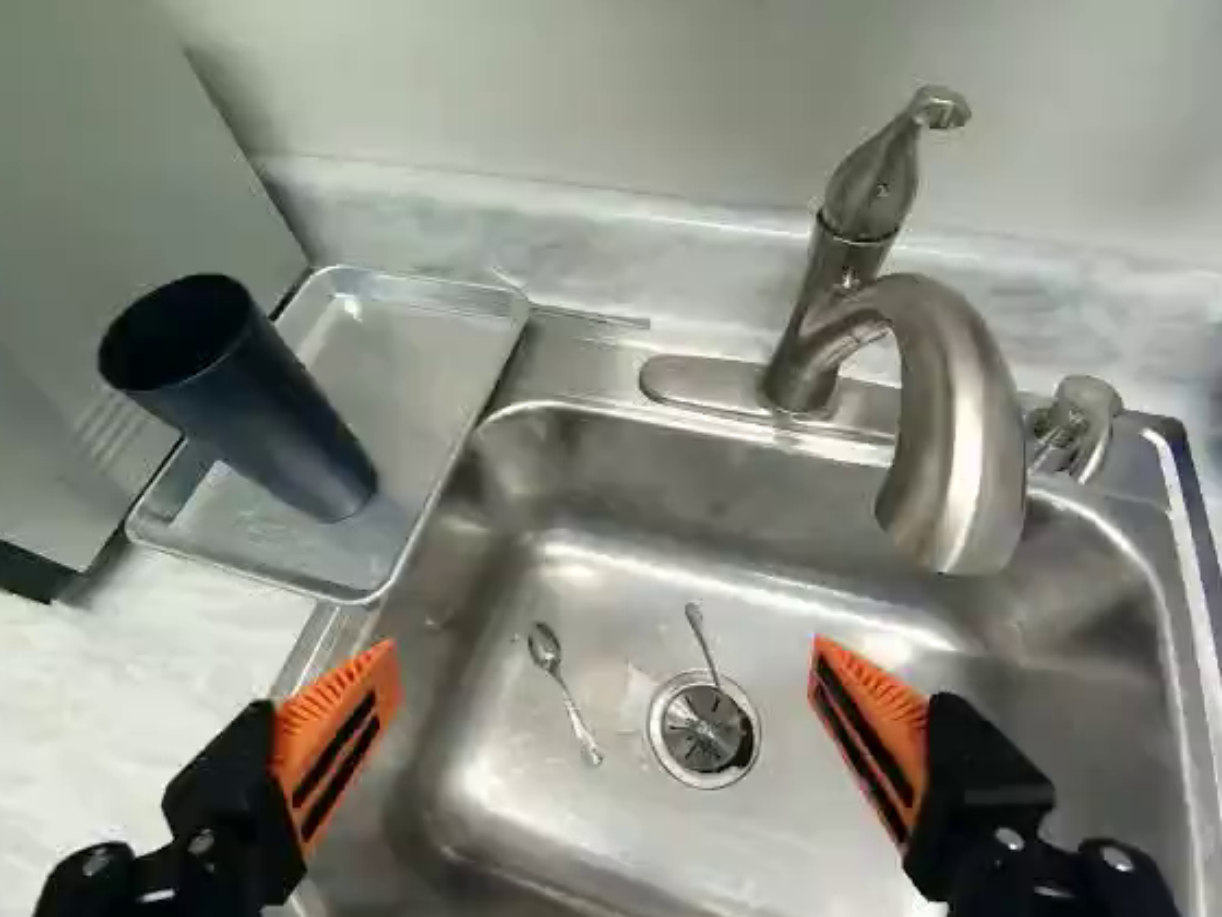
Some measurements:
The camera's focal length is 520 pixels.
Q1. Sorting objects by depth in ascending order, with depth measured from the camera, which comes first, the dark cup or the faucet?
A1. the faucet

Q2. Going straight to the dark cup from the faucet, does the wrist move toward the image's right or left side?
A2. left

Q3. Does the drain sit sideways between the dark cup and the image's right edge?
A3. yes

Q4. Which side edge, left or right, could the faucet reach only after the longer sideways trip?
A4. left

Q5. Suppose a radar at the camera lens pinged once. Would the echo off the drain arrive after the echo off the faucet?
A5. yes

